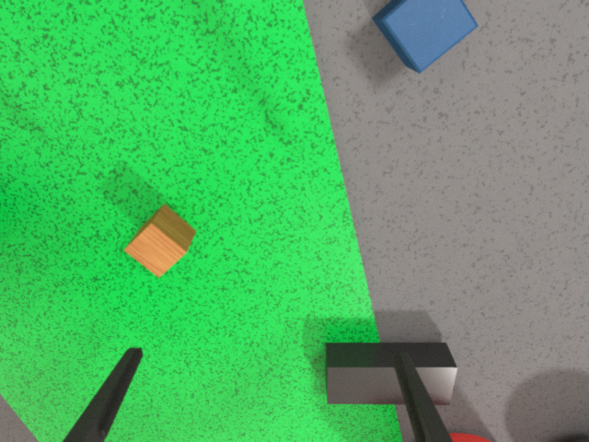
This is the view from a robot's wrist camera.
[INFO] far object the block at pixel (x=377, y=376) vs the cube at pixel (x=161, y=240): the block
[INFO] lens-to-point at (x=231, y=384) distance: 11 inches
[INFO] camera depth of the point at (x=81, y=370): 10 inches
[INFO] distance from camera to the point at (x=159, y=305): 9 inches
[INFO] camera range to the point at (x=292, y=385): 11 inches
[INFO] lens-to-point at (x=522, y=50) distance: 7 inches
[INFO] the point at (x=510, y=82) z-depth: 7 inches
